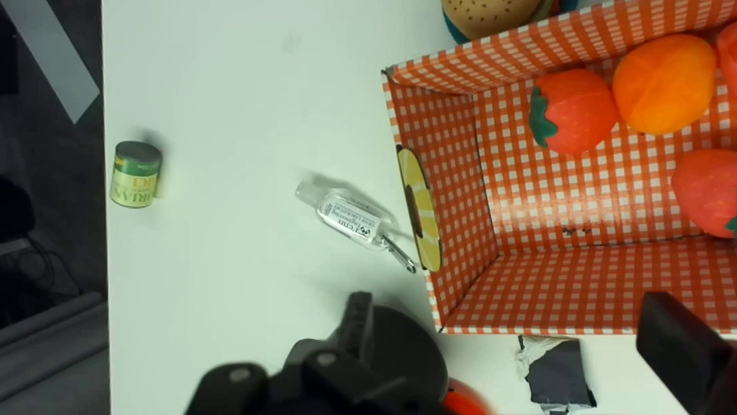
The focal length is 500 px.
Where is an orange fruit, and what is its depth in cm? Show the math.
Pixel: (665, 84)
Edge pixels: (656, 38), (677, 130)
Apparent size = sqrt((677 - 656)^2 + (130 - 38)^2) = 94 px
Physical size: about 5.6 cm
Distance from the camera = focal length * physical size / apparent size = 500 * 5.6 / 94 = 29.8 cm
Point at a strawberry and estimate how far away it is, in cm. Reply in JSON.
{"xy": [724, 192], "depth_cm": 28.8}
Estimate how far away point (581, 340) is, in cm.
41.6
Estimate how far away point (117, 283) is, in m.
0.673
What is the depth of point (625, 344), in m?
0.402
